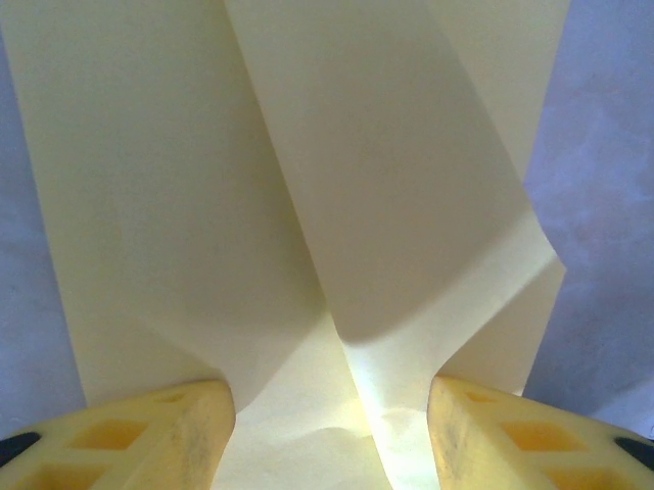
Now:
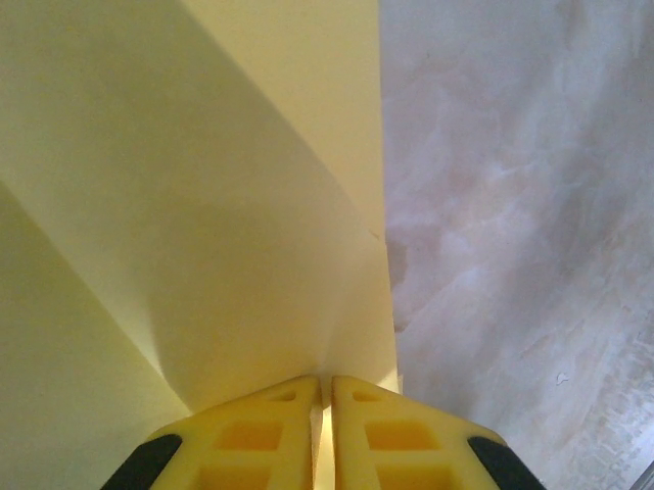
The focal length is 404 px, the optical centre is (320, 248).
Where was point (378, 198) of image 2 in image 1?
[519, 193]
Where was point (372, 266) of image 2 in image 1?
[498, 253]
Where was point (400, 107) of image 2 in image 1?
[557, 118]
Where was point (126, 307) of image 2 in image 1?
[315, 230]
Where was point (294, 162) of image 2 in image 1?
[460, 147]
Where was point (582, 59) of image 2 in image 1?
out of view
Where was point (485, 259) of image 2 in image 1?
[602, 278]
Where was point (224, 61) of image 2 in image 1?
[431, 57]
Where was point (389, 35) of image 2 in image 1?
[565, 53]
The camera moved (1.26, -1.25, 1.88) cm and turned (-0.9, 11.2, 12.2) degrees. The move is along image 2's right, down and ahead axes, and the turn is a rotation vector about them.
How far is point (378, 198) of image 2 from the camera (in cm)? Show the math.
Same point in image 1: (519, 193)
Lens distortion: small
With the camera's turn undone = (519, 193) rotated by (0.9, -11.2, -12.2) degrees = (414, 160)
Disparity in y = 160 - 198 = -38 px
Pixels from centre = 160 - 248 = -88 px
Depth = (focal length × move down - pixels from centre × move ahead) / disparity = (404 × (-1.25) - (-88) × 1.88) / (-38) = (-505 - (-165.44)) / (-38) = -339.56 / (-38) = 8.9 cm
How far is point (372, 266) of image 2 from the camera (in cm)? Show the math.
Same point in image 1: (498, 253)
Lens distortion: small
With the camera's turn undone = (498, 253) rotated by (0.9, -11.2, -12.2) degrees = (407, 219)
Disparity in y = 219 - 266 = -47 px
Pixels from centre = 219 - 248 = -29 px
Depth = (focal length × move down - pixels from centre × move ahead) / disparity = (404 × (-1.25) - (-29) × 1.88) / (-47) = (-505 - (-54.52)) / (-47) = -450.48 / (-47) = 9.6 cm
